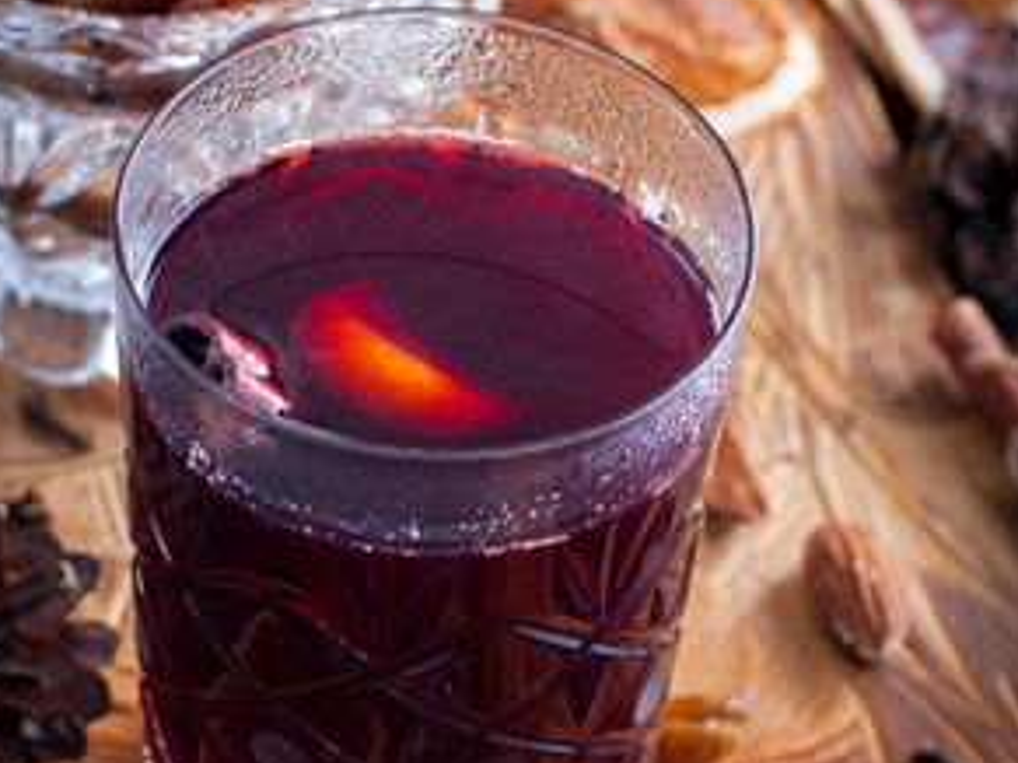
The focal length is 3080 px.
Question: width of the almond at (858,589), in millimetres? Digits only.
Answer: 11

Question: Of the two, the almond at (858,589) and the dried orange slice at (655,1), which is closest to the camera?
Answer: almond

Question: distance from the almond at (858,589) to the dried orange slice at (655,1), in millimetres? Digits only.
Answer: 121

